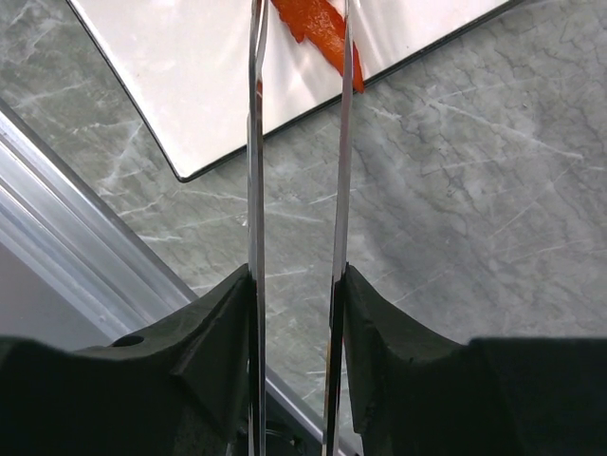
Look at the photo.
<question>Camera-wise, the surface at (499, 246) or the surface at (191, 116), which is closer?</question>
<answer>That's the surface at (191, 116).</answer>
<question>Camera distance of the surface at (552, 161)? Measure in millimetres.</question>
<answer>It's 213 millimetres away.</answer>
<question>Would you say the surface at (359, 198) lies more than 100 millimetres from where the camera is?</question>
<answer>yep</answer>
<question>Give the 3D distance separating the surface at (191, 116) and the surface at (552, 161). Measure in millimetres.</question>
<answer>Around 207 millimetres.</answer>
